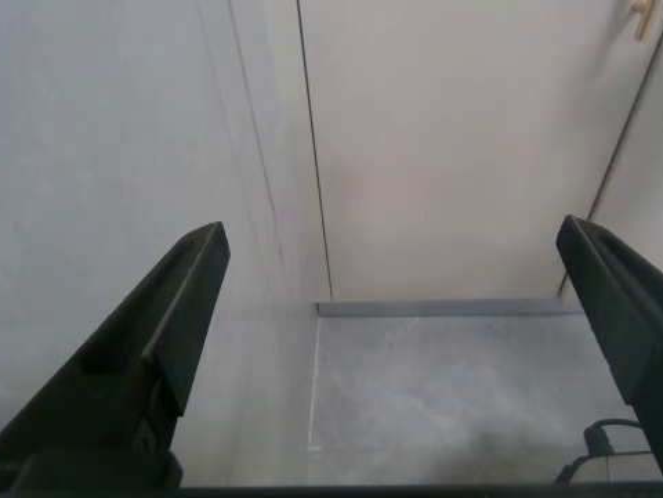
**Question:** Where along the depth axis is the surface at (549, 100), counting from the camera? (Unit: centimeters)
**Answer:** The camera is 55.4 centimeters from the surface at (549, 100).

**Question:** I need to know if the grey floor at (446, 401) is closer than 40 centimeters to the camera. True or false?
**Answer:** false

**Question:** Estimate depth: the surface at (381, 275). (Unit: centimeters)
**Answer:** Its depth is about 78.2 centimeters.

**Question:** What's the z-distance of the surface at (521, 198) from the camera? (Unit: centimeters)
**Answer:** Looks like 65.7 centimeters.

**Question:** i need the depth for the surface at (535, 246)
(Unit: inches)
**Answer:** Close to 28.3 inches.

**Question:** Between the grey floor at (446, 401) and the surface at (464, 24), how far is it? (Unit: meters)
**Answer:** It's about 0.581 meters.

